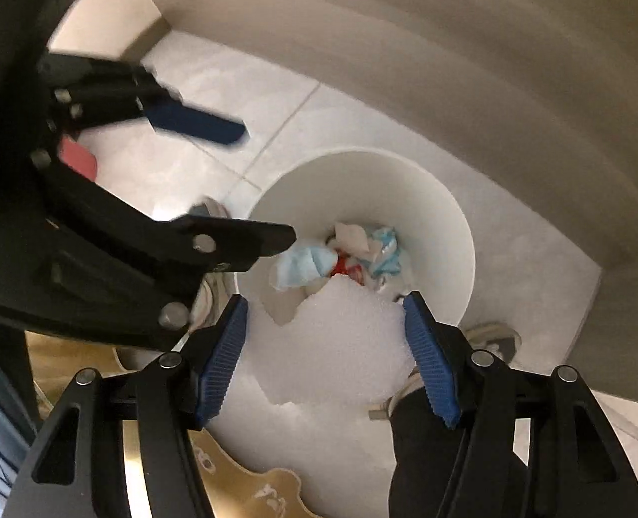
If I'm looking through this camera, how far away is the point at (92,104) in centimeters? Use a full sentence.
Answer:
The point at (92,104) lies at roughly 8.8 cm from the camera.
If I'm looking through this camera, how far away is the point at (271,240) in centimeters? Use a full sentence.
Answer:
The point at (271,240) lies at roughly 11.9 cm from the camera.
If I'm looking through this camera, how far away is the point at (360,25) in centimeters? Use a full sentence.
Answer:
The point at (360,25) lies at roughly 38.0 cm from the camera.
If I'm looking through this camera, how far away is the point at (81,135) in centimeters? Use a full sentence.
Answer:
The point at (81,135) lies at roughly 74.3 cm from the camera.
